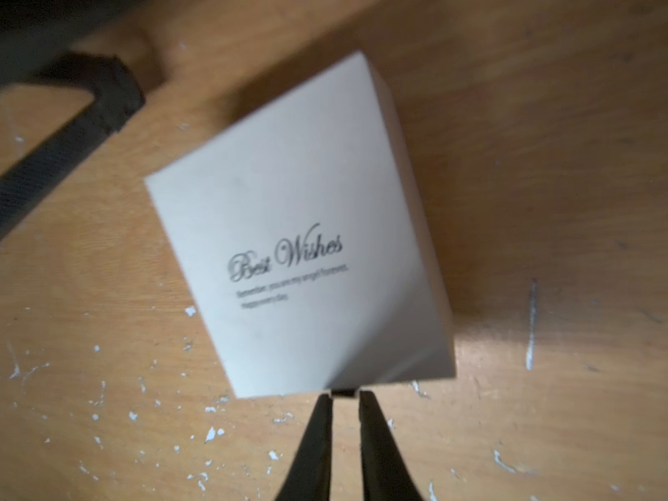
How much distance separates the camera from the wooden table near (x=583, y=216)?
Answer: 84 mm
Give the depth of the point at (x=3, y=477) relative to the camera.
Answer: 342 mm
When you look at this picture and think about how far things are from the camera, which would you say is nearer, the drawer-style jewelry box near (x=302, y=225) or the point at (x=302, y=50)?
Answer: the drawer-style jewelry box near (x=302, y=225)
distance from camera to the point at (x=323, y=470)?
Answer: 70 mm
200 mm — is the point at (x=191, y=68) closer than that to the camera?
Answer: yes
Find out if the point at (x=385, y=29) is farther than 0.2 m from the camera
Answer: no
